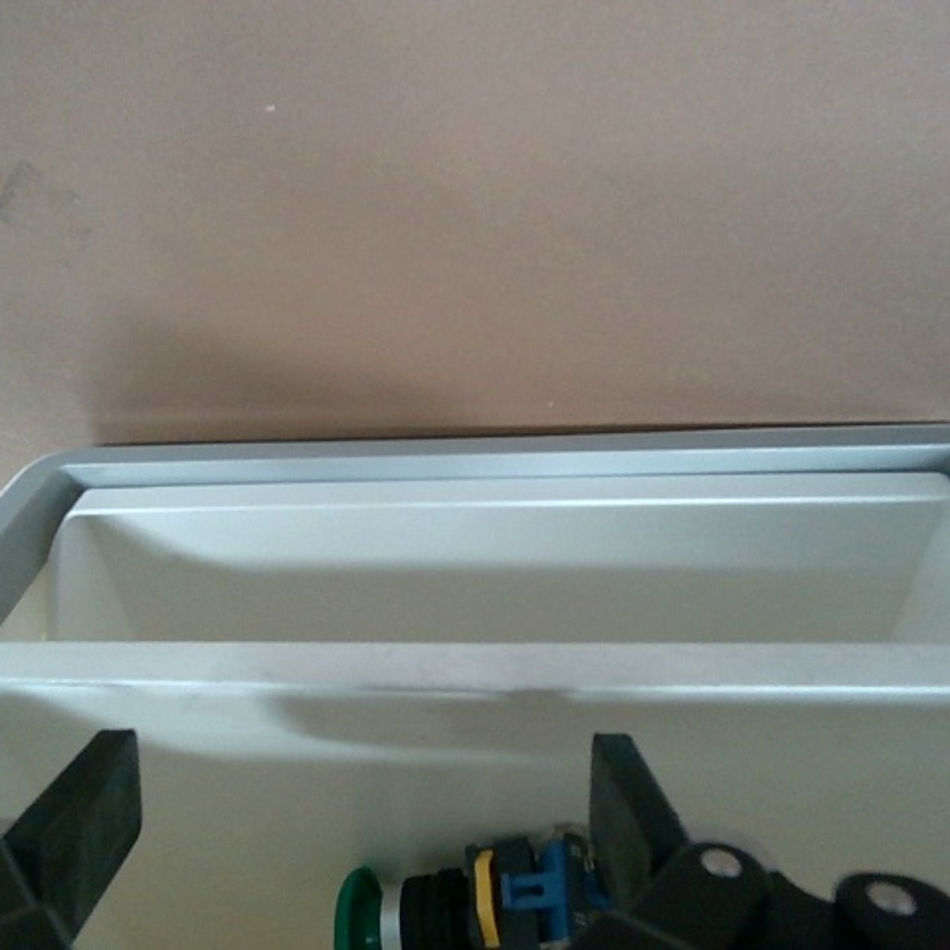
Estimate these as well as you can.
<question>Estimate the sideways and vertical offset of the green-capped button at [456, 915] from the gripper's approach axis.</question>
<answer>2.1 centimeters to the right / 4.5 centimeters down</answer>
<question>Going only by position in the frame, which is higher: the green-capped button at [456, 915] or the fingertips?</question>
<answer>the fingertips</answer>
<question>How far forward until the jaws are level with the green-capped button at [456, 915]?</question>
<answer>1.8 centimeters</answer>
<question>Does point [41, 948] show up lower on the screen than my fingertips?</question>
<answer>yes</answer>
